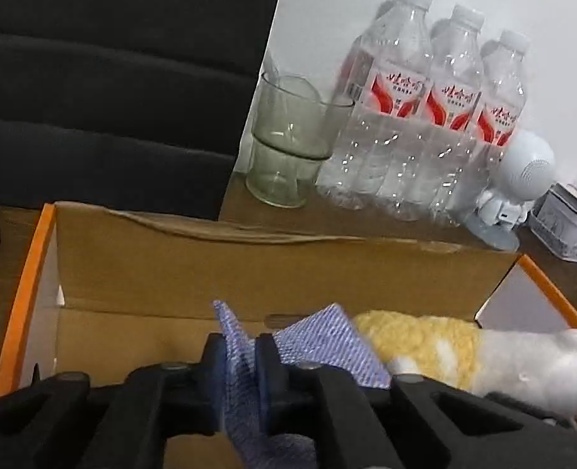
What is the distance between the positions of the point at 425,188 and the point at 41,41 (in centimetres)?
38.8

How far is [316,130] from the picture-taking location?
40.2cm

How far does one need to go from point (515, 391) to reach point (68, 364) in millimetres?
224

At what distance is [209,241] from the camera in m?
0.25

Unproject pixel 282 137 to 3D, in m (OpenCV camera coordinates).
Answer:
(-0.004, -0.085, 0.409)

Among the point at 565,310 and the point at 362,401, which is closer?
the point at 362,401

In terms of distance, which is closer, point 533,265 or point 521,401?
point 521,401

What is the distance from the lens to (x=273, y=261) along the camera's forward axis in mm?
269

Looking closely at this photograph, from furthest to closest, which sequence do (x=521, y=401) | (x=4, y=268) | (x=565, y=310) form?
(x=565, y=310) → (x=4, y=268) → (x=521, y=401)

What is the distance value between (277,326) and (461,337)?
11.5 centimetres

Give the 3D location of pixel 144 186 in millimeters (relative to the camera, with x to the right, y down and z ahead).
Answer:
(-107, -36, 340)

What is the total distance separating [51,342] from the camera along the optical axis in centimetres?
20.8

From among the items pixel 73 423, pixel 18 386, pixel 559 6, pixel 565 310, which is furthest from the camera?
pixel 559 6

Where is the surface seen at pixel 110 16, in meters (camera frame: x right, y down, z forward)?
(-0.114, -0.143, 0.268)

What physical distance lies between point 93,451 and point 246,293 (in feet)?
0.70

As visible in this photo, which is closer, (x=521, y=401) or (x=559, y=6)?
(x=521, y=401)

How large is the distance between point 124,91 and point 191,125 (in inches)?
2.11

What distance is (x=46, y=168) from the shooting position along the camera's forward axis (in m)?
0.31

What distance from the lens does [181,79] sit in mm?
303

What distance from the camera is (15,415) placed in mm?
73

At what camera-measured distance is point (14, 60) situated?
263 mm

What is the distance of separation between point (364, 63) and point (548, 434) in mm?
389

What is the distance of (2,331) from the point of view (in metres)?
0.22
